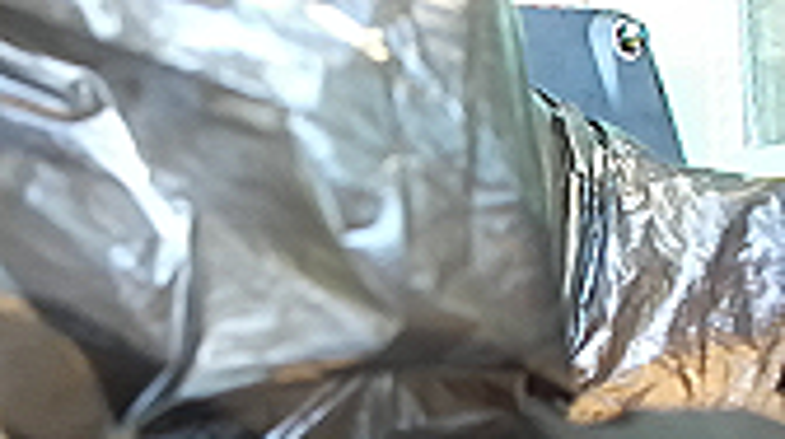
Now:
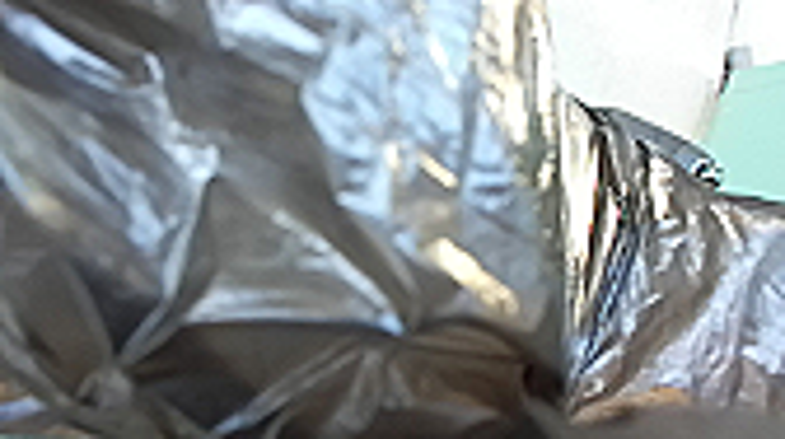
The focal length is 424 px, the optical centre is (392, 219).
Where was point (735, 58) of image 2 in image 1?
out of view
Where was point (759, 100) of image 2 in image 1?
out of view
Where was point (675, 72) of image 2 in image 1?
out of view
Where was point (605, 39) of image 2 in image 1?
out of view
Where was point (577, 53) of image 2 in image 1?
out of view
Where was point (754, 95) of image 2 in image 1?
out of view
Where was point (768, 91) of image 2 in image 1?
out of view
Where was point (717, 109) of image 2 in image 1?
out of view
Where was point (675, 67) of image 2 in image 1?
out of view
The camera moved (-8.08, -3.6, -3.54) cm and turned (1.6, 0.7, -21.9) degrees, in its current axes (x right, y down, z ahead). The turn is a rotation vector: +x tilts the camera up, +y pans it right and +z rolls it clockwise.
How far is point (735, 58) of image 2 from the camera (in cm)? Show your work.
Match in image 1: out of view, so can't triangulate
Estimated depth ≈ 111.1 cm
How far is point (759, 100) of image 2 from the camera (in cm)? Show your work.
Match in image 1: out of view, so can't triangulate
Estimated depth ≈ 97.3 cm
